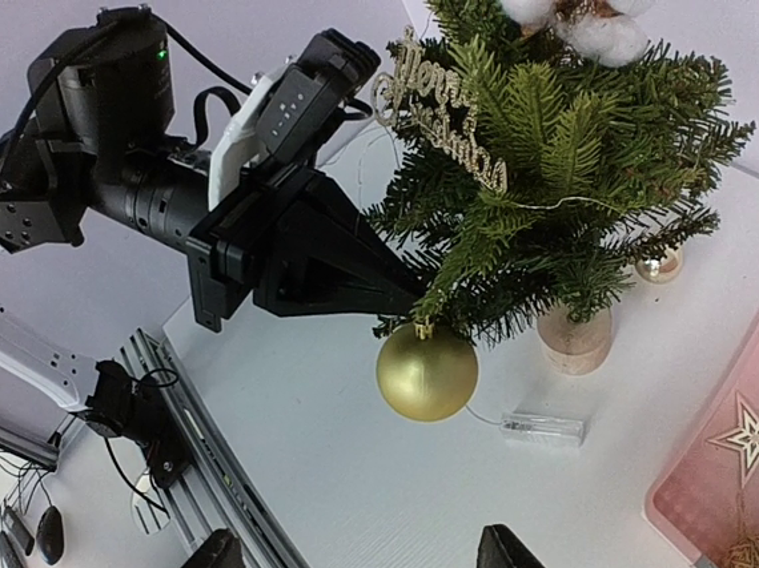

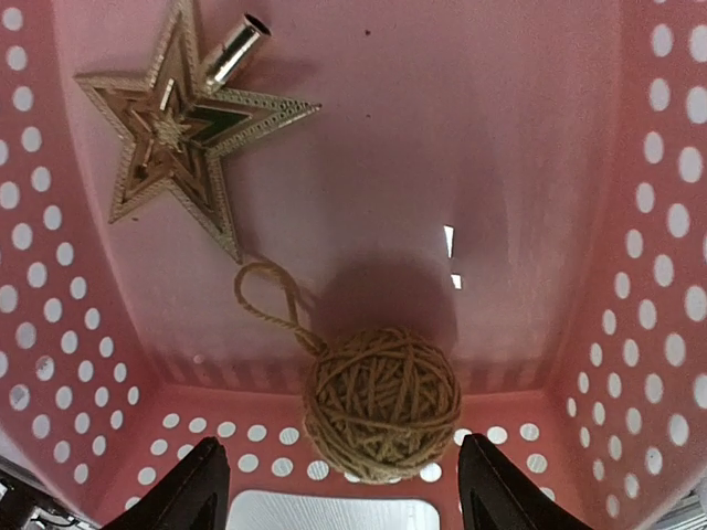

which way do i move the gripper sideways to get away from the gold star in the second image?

Right.

